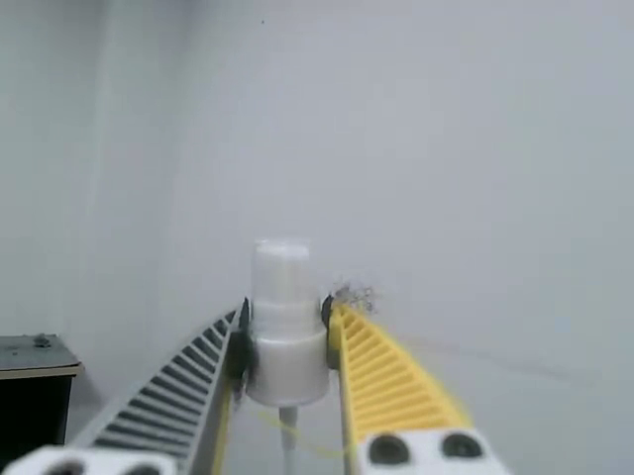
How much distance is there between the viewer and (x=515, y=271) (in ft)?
1.421

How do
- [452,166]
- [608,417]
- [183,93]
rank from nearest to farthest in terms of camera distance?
[608,417]
[452,166]
[183,93]

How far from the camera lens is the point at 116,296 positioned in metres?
0.991

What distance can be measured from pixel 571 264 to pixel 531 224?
0.050 m

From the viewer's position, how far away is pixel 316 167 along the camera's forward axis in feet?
2.045

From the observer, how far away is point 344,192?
1.922 feet

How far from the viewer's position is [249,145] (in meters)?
0.732

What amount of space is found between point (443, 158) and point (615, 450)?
308 mm

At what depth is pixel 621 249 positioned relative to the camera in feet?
1.238

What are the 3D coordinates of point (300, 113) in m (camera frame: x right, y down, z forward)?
(-0.007, -0.174, 0.656)

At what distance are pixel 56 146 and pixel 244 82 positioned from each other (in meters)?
0.492

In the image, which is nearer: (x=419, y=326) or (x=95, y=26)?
(x=419, y=326)

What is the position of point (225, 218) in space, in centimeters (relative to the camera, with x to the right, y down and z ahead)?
(-13.6, -2.5, 76.4)

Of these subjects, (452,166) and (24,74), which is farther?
(24,74)

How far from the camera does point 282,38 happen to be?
0.699m

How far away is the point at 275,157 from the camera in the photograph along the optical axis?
0.684 meters

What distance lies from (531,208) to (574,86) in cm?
11.6

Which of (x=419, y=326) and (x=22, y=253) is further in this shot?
(x=22, y=253)

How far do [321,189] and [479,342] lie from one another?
11.00 inches

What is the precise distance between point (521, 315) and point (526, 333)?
1.7 cm

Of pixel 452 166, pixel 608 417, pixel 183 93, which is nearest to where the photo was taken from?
pixel 608 417

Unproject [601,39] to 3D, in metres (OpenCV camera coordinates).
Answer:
(0.264, -0.173, 0.400)

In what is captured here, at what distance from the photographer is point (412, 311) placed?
1.660 feet
